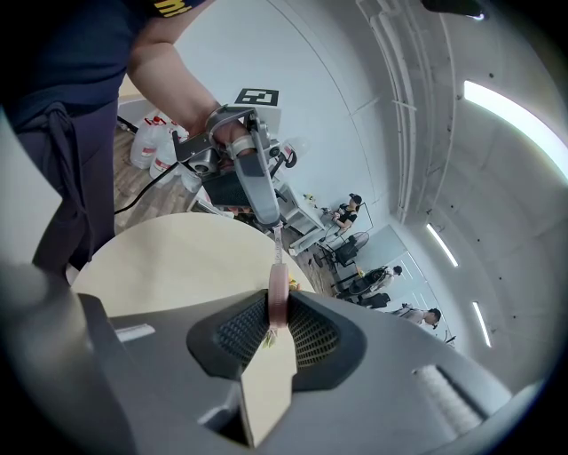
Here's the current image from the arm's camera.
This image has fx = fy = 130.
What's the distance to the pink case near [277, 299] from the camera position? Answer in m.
0.090m
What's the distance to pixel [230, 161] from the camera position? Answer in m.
0.170m
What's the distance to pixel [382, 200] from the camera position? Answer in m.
3.192m
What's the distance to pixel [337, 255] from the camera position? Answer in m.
3.728m
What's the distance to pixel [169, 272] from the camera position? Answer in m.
0.257m
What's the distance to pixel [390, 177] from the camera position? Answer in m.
2.621m
